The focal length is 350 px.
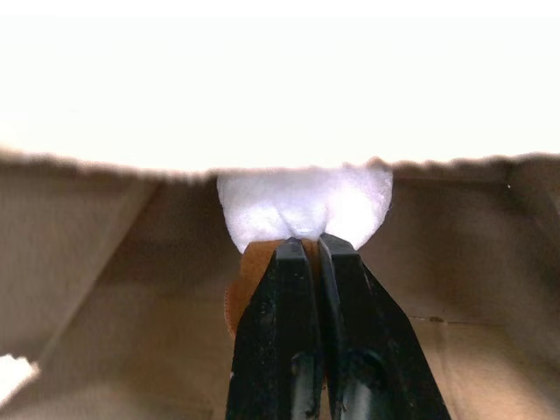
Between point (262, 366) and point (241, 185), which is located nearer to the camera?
point (262, 366)

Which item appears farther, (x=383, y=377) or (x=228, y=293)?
(x=228, y=293)

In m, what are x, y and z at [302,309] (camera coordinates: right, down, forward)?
(0.005, 0.019, 0.067)

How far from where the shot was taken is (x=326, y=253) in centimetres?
8.2

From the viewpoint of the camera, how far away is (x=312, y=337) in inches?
2.44

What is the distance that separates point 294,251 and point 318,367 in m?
0.028

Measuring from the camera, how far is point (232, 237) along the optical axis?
0.363 ft

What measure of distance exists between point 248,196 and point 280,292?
0.042 meters

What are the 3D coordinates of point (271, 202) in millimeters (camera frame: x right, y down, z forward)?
(-1, -2, 102)

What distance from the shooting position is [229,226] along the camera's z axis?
0.363 feet

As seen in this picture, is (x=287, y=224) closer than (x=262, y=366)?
No

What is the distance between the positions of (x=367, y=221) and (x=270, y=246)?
0.031 m

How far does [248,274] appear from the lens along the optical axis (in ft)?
0.324

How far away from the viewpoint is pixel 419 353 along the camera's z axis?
0.200ft

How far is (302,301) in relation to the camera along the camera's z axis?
0.068m

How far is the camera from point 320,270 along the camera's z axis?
84mm

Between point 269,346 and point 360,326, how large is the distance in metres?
0.017

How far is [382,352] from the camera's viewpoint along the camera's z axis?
0.197 ft

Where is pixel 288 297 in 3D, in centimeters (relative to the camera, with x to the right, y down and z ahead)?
(0.3, 1.8, 6.9)
